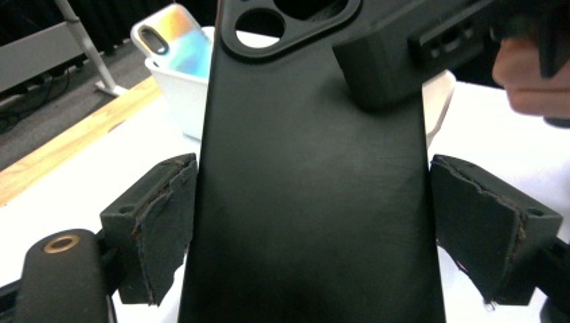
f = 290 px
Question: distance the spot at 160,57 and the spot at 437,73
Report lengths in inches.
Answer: 11.1

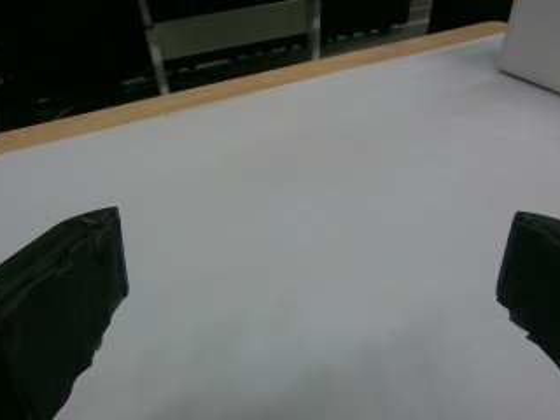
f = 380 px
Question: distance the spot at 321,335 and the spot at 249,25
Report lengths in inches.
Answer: 69.2

